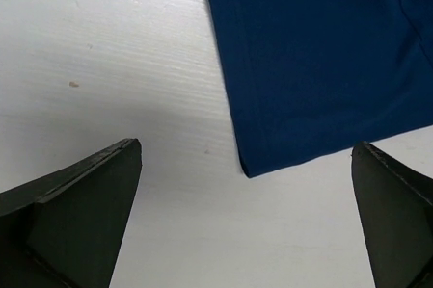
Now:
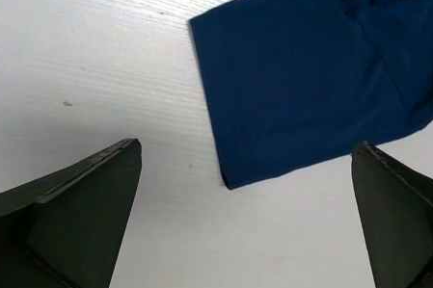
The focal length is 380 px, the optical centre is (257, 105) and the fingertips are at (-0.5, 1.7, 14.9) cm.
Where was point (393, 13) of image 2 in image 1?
out of view
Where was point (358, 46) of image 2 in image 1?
[393, 22]
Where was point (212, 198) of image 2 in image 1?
[230, 185]
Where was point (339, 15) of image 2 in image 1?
out of view
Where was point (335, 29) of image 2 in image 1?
[368, 2]
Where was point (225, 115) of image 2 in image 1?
[244, 97]
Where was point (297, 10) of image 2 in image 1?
out of view
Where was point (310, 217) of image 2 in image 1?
[333, 206]
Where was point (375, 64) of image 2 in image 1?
[411, 42]
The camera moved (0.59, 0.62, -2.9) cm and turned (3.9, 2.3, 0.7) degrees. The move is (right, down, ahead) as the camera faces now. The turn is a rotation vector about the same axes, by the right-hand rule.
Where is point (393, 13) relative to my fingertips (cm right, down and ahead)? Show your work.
Match in image 1: out of view, so can't triangulate
Depth ≈ 34.4 cm
Right of the camera ≈ 12.4 cm
Down from the camera ≈ -8.5 cm
From the fingertips = (right, down, depth) - fingertips = (12.4, -8.5, 34.4) - (-0.5, 1.7, 14.9) = (12.9, -10.2, 19.5) cm
Would closing now pinch that exact spot? no
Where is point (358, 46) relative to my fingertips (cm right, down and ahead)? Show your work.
Match in image 1: (393, 22)
Lens distortion: small
Without the rotation = (393, 22) rotated by (-3.9, -2.3, -0.7) degrees = (374, 48)
Shift in x = 374 - 358 = 16 px
Pixels from centre = 374 - 257 = 117 px
Depth = (focal length * move right - pixels from centre * move ahead) / shift = (380 * 0.59 - 117 * (-2.9)) / 16 = (224.2 - (-339.3)) / 16 = 563.5 / 16 = 35.2 cm
Right of the camera = (x - centre x) * depth / focal length = (358 - 257) * 35.2 / 380 = 9.4 cm
Down from the camera = (y - centre y) * depth / focal length = (46 - 105) * 35.2 / 380 = -5.5 cm
From the fingertips = (right, down, depth) - fingertips = (9.4, -5.5, 35.2) - (-0.5, 1.7, 14.9) = (9.9, -7.2, 20.3) cm
Would closing now pinch that exact spot? no
